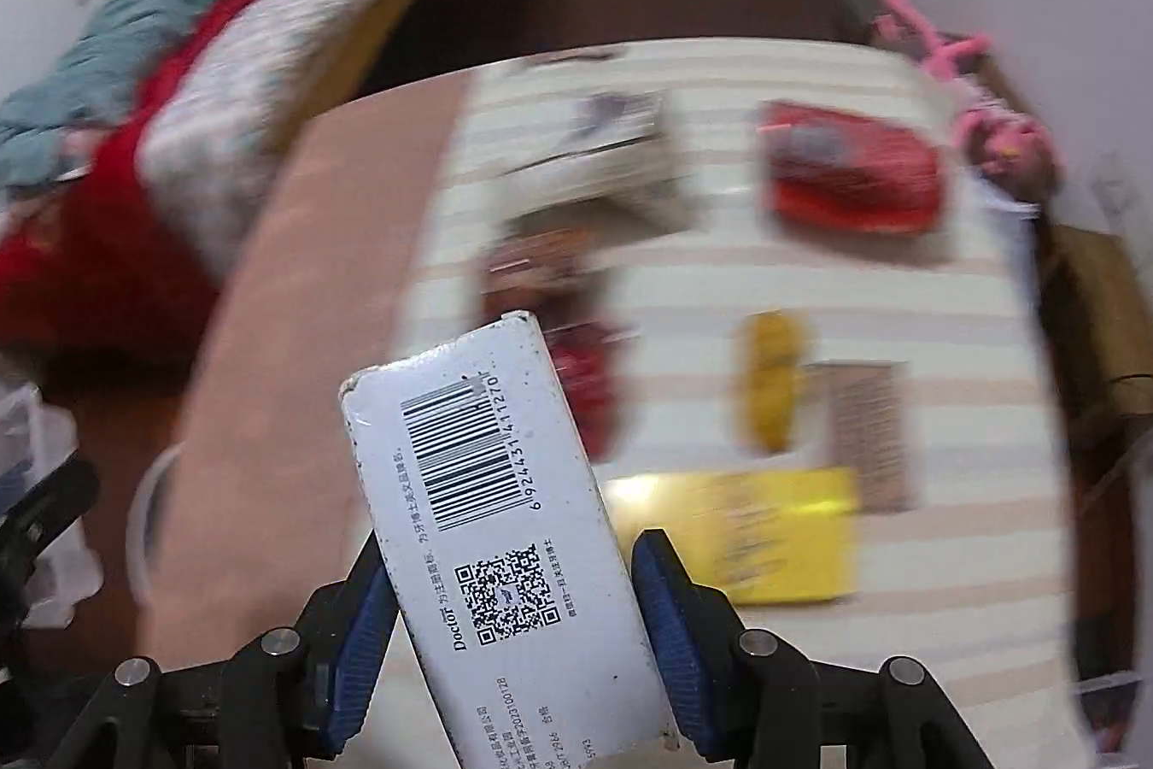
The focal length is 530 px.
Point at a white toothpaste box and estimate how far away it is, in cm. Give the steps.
Position in the image: (496, 551)
Opposite edges: (398, 602), (610, 526)
Apparent size = √((610 - 398)² + (602 - 526)²) = 225 px
Actual size ≈ 4.6 cm
Distance = focal length · actual size / apparent size = 530 · 4.6 / 225 = 10.8 cm
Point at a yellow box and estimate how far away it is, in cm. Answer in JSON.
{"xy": [778, 533], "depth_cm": 20.2}
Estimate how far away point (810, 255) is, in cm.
25.3
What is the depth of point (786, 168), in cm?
22.4
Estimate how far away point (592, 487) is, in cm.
10.7
